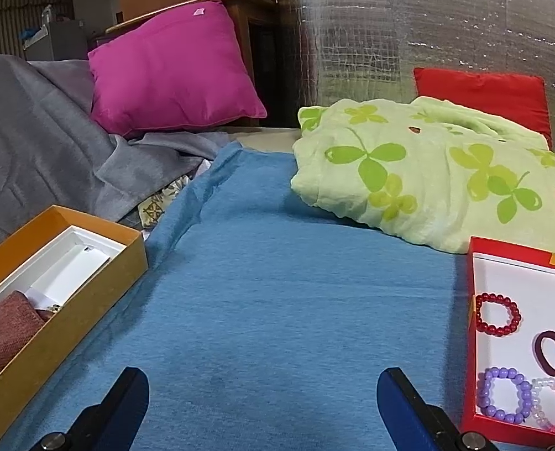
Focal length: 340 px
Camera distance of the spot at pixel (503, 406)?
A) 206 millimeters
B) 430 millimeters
A)
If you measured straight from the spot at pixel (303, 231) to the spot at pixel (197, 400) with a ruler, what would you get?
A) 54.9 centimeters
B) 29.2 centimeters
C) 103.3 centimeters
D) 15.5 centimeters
B)
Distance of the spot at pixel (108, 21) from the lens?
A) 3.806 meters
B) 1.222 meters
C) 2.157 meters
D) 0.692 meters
A)
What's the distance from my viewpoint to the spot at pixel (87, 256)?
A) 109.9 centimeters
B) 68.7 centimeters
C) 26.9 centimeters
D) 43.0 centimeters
D)
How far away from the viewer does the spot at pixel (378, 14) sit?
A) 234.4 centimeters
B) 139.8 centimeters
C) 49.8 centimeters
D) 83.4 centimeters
D)
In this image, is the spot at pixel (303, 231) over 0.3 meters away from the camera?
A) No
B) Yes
B)
